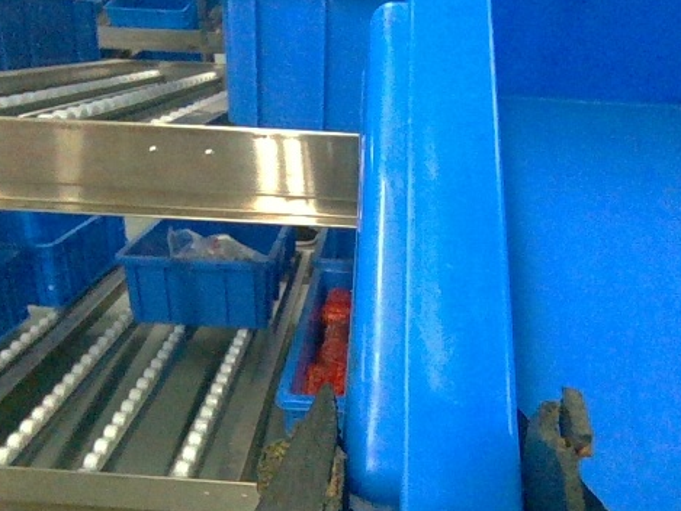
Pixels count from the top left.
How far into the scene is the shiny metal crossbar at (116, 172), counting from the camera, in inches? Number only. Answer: 25.5
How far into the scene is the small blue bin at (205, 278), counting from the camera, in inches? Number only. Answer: 54.8
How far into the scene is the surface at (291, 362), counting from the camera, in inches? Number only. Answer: 39.4
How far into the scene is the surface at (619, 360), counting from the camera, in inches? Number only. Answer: 9.5
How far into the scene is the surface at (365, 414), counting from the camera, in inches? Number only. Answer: 3.1
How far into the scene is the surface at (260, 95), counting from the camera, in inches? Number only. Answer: 25.7
